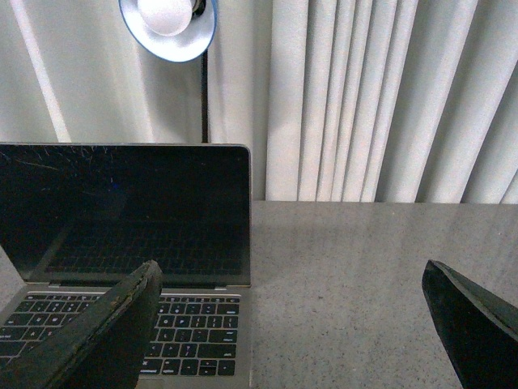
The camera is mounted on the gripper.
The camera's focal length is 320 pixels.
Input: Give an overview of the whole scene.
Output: An open laptop with a dark screen and black keys sits on the left side of a grey speckled surface. Behind it are a pale wall and white vertical folds that look like a curtain or blinds, with part of a lamp at the top. Two dark gripper fingers reach in from the lower left and right edges.
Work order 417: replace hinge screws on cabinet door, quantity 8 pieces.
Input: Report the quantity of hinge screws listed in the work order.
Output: 8 pieces
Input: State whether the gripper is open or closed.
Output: Open
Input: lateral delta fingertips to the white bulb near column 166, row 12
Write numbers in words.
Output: Left eleven centimetres.
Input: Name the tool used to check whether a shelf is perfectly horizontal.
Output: A spirit level
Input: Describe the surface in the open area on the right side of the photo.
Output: It is a plain, grey, finely speckled flat surface.
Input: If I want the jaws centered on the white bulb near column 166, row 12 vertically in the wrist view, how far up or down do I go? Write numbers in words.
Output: Up seven centimetres.
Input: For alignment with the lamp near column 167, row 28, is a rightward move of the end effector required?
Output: No.
